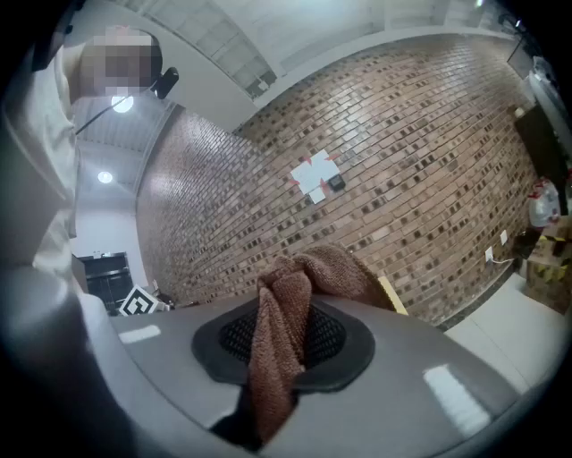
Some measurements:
camera-to-spot at pixel (345, 137) distance = 31.9 inches
closer one (the spot at pixel (290, 168), the spot at pixel (164, 274)) = The spot at pixel (290, 168)
the spot at pixel (387, 122) z distance from camera = 26.7 inches
the spot at pixel (330, 107) range from camera = 32.8 inches
